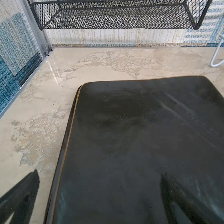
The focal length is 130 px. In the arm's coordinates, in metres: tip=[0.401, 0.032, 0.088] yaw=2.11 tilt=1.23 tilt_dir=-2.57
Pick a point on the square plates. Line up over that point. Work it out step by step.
Square plates: pixel (150, 135)
Where the gripper would land: (100, 191)
Error right in the image ≈ 0.059 m
Error up in the image ≈ 0.051 m
Image right, in the arm's axes = (cos(yaw), sin(yaw)) = (cos(2.11), sin(2.11)) = (-0.513, 0.858)
Image up, in the arm's axes = (-sin(yaw), cos(yaw)) = (-0.858, -0.513)
Move = error right × image right + error up × image up = 0.059 × (-0.513, 0.858) + 0.051 × (-0.858, -0.513) = (-0.074, 0.024) m
Target = tip + move = (0.401, 0.032) + (-0.074, 0.024) = (0.327, 0.056) m
Length of the move = √((-0.074)² + 0.024²) = 0.078 m
Lined up before moving (within 0.02 m)? 0.078 ≥ 0.02, so no
